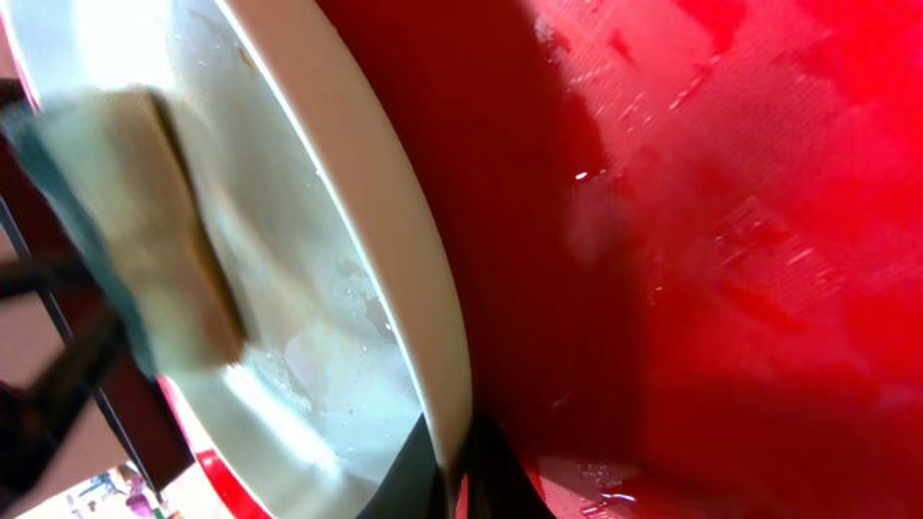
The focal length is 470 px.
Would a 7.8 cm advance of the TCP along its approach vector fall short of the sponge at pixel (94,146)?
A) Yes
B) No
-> B)
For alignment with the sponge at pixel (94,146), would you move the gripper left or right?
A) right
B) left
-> B)
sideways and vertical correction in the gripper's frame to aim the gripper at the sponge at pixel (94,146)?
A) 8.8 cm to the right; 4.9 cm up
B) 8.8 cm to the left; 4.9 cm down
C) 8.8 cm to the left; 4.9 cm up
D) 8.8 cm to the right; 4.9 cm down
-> C)
